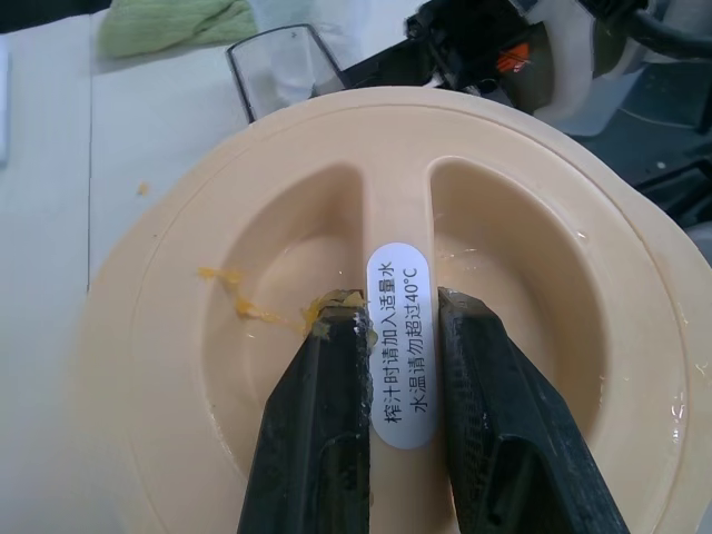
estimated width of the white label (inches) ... 0.5
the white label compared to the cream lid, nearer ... white label
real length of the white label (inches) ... 1.7
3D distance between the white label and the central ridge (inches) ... 1.3
